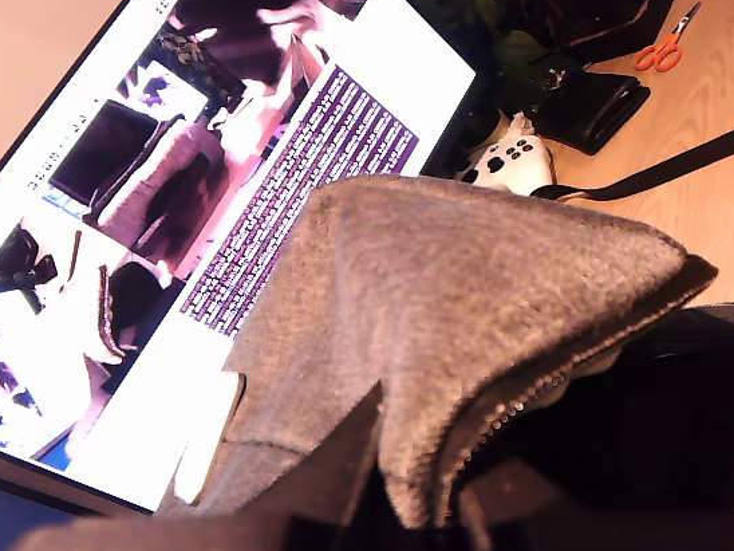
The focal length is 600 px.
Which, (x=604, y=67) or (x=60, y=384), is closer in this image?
(x=60, y=384)

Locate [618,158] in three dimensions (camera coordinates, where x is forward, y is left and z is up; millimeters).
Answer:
(618, -260, 120)

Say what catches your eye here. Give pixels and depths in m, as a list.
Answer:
- white controller [512,158]: 0.671 m

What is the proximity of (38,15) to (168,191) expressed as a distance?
163 millimetres

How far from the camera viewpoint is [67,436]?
1.656 feet

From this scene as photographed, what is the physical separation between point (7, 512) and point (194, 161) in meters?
0.309

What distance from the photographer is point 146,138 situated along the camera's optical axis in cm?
51.3

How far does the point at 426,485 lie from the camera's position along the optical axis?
89 millimetres

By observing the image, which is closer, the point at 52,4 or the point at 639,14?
the point at 52,4

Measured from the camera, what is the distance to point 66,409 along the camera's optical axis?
1.649 feet

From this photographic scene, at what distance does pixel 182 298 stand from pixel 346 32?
0.970 feet

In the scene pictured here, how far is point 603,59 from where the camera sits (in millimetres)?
717

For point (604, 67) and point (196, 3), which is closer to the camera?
point (196, 3)

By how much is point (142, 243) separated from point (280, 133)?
0.519ft

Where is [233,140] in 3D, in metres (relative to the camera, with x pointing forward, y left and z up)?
(0.546, 0.119, 0.121)

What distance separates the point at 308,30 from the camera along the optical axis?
56.9 cm

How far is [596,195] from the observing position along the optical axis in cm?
60.9

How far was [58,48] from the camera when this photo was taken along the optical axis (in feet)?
1.590
